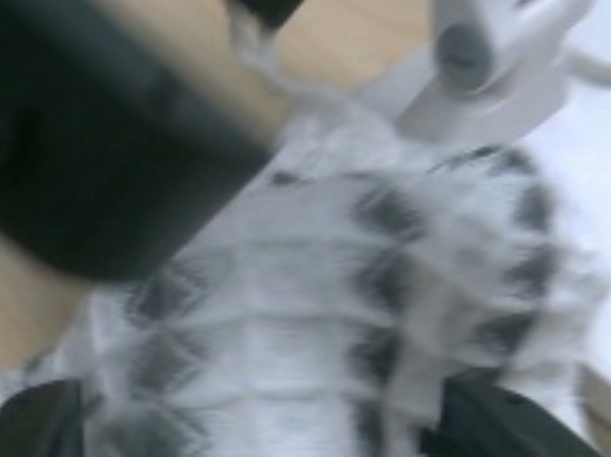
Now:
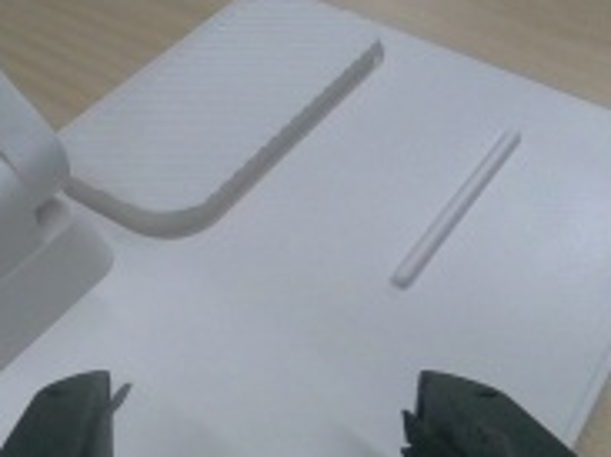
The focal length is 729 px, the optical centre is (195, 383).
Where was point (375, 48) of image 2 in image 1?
out of view
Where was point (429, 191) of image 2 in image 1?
out of view
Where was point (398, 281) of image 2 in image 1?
out of view
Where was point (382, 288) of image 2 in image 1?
out of view
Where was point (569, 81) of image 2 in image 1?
out of view
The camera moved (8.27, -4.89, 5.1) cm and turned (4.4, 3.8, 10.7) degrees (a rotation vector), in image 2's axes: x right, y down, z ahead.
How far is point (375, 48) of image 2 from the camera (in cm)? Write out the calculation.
Same point in image 1: out of view, so can't triangulate
Depth ≈ 17.6 cm
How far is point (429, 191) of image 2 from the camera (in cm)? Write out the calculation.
Same point in image 1: out of view, so can't triangulate
Depth ≈ 15.1 cm
